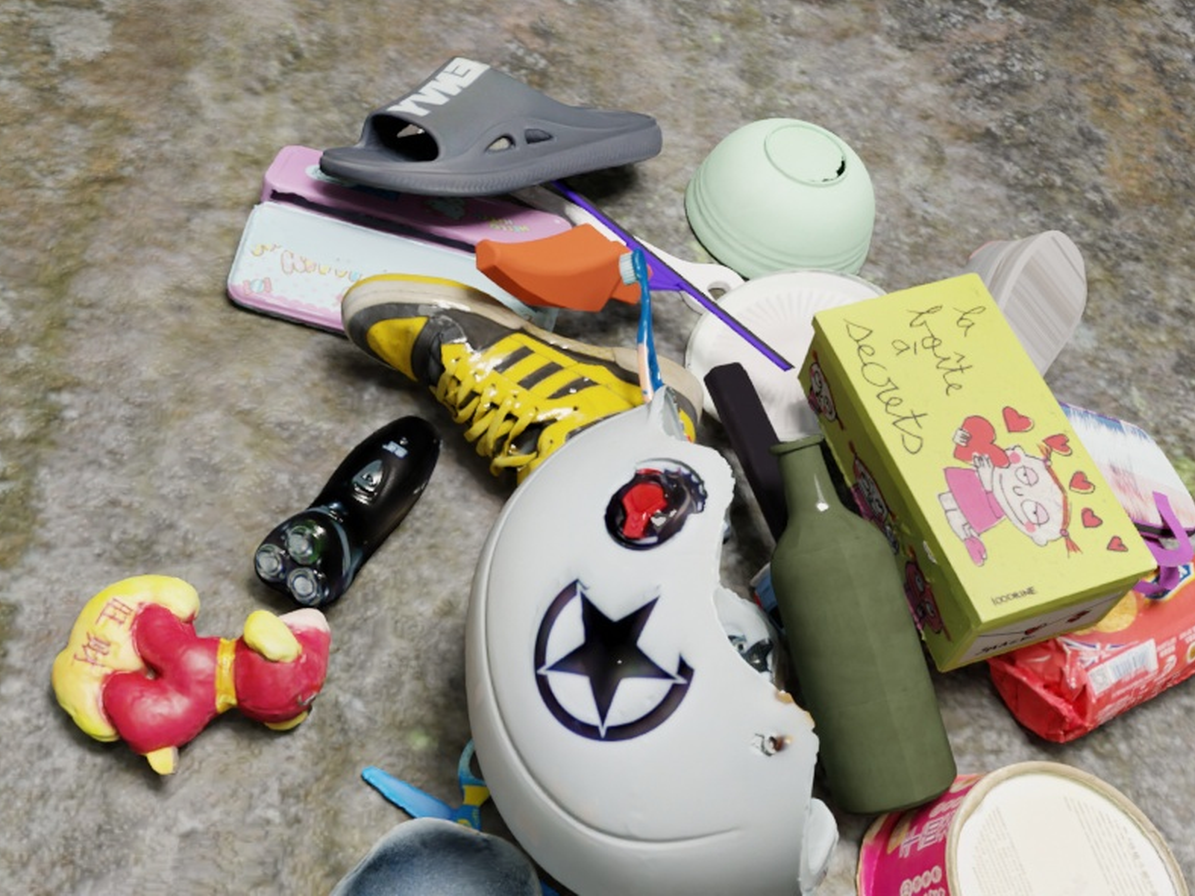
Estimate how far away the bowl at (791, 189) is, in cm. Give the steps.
Edge pixels: (684, 202), (875, 202)
Actual size across the line of sight: about 14.6 cm
Apparent size = 875 - 684 = 191 px
Focal length: about 1390 px
Depth = focal length * actual size / apparent size = 1390 * 14.6 / 191 = 106.3 cm
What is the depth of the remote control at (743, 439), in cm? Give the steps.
Edge pixels: (715, 366), (786, 526)
Actual size across the line of sight: about 10.9 cm
Apparent size = sqrt((786 - 715)^2 + (526 - 366)^2) = 175 px
Depth = focal length * actual size / apparent size = 1390 * 10.9 / 175 = 86.6 cm
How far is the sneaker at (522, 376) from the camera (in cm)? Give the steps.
Edge pixels: (341, 303), (698, 433)
Actual size across the line of sight: about 23.3 cm
Apparent size = sqrt((698 - 341)^2 + (433 - 303)^2) = 380 px
Depth = focal length * actual size / apparent size = 1390 * 23.3 / 380 = 85.2 cm
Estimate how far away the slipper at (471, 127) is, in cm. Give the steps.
Edge pixels: (324, 151), (660, 151)
Actual size across the line of sight: about 23.3 cm
Apparent size = 660 - 324 = 336 px
Depth = focal length * actual size / apparent size = 1390 * 23.3 / 336 = 96.4 cm
